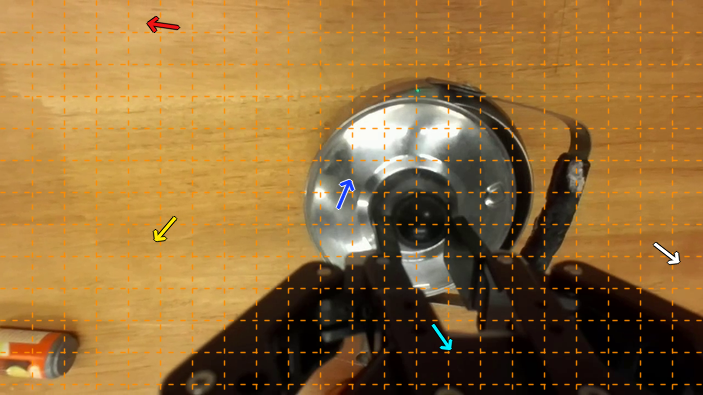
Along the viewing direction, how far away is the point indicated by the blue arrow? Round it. 18 cm.
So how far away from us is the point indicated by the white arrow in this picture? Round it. 30 cm.
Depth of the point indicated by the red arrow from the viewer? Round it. 22 cm.
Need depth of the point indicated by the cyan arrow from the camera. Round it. 8 cm.
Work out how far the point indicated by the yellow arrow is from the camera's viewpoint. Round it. 27 cm.
